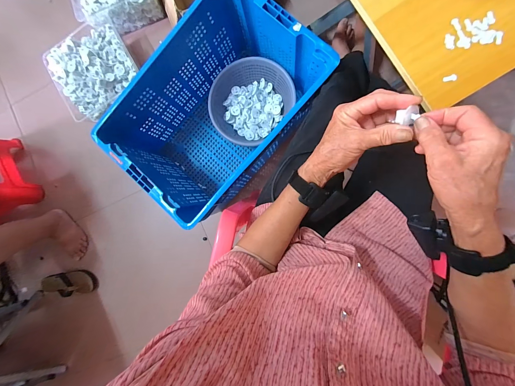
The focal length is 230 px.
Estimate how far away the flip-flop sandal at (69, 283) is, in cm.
102.9
